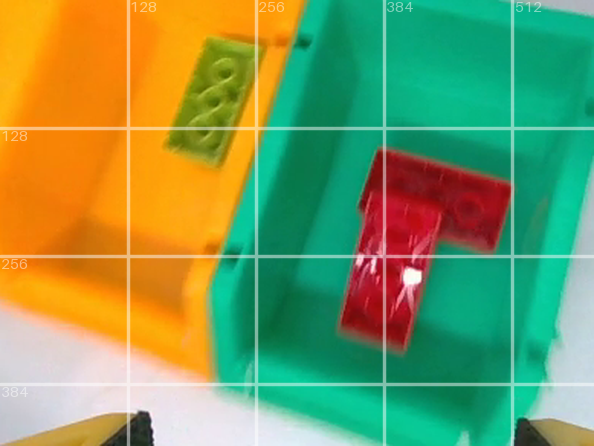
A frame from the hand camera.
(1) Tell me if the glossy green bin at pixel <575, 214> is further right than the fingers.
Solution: Yes
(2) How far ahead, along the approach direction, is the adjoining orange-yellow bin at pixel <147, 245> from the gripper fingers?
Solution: 20.8 cm
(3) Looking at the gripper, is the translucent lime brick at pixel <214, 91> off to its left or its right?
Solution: Left
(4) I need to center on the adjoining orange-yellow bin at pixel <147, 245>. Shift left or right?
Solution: Left
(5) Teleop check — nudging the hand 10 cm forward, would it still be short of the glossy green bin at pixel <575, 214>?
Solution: Yes
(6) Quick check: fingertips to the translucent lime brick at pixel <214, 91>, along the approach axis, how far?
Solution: 23.1 cm
